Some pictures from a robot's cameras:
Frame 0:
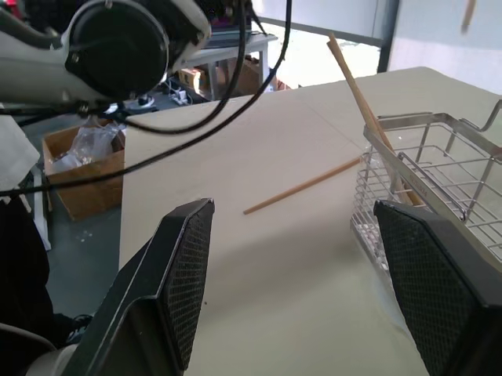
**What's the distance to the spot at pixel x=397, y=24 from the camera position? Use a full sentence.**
The z-distance from the camera to the spot at pixel x=397, y=24 is 104.2 cm.

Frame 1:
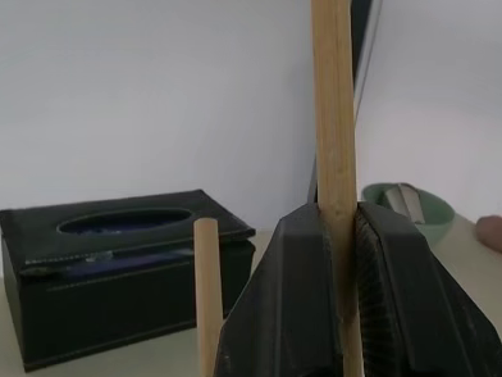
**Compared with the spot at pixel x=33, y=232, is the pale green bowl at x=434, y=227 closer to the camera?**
No

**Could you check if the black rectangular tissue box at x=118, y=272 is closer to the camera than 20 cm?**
No

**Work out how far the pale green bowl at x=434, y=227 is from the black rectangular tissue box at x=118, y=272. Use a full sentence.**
The distance of the pale green bowl at x=434, y=227 from the black rectangular tissue box at x=118, y=272 is about 39.7 cm.

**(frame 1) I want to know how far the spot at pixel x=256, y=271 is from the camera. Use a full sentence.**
Along the camera's viewing axis, the spot at pixel x=256, y=271 is 7.5 cm out.

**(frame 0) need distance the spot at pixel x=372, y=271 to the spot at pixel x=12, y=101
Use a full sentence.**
Going straight from the spot at pixel x=372, y=271 to the spot at pixel x=12, y=101 covers 36.0 cm.

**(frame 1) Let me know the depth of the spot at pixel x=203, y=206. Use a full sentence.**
The distance between the lens and the spot at pixel x=203, y=206 is 51.7 cm.

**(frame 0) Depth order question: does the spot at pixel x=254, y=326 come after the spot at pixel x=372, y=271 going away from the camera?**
No

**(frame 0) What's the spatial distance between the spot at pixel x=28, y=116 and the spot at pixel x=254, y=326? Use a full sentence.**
The spot at pixel x=254, y=326 lies at a distance from the spot at pixel x=28, y=116 of about 26.4 cm.

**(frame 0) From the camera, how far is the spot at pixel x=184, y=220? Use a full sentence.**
The spot at pixel x=184, y=220 sits 7.6 cm from the camera.

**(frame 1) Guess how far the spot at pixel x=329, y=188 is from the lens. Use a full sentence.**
The distance between the camera and the spot at pixel x=329, y=188 comes out to 9.3 cm.

